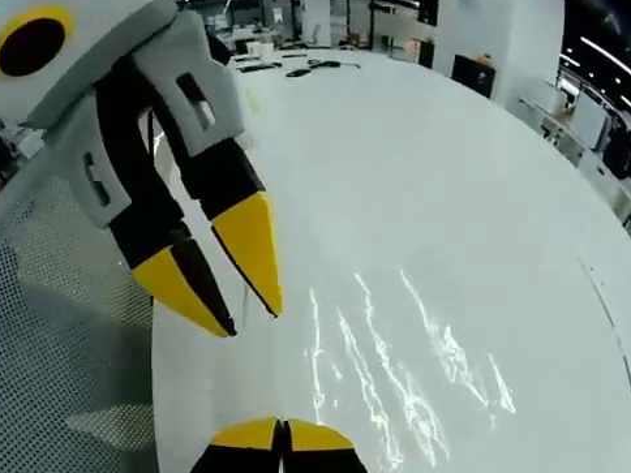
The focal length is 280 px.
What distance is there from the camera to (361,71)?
911 mm

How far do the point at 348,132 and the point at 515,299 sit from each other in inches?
14.02

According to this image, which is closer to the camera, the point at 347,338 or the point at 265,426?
the point at 265,426

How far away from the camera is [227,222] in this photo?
108 mm

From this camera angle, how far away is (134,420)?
134 millimetres

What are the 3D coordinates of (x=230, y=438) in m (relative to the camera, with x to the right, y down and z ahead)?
(-0.029, 0.071, 0.075)

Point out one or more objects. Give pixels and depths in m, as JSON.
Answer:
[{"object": "bag", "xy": [395, 375], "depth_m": 0.177}]

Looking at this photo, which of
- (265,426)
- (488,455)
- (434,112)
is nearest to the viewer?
(265,426)

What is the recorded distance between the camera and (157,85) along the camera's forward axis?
8.4cm

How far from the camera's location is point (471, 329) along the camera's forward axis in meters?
0.209

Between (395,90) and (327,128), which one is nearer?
(327,128)

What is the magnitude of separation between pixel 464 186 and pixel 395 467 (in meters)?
0.369

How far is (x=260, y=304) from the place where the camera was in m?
0.212

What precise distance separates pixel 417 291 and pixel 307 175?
19.5cm

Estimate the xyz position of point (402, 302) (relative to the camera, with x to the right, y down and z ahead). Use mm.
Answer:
(75, 54, 223)

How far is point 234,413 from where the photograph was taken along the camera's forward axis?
5.89 inches

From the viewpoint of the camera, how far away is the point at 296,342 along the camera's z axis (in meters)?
0.192

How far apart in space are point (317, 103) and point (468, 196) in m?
0.371
